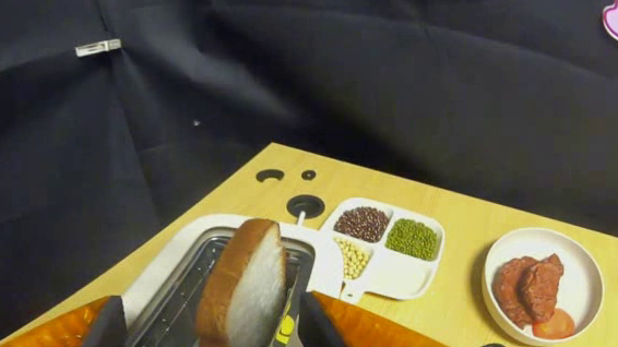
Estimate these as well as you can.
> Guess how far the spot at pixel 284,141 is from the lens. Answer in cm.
72.6 cm
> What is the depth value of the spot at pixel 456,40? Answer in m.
0.473 m
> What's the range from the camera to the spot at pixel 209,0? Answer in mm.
596 mm
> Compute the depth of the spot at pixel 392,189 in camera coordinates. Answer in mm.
568 mm
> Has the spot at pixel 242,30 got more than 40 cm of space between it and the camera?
yes
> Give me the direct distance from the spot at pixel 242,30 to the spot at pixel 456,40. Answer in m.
0.382 m
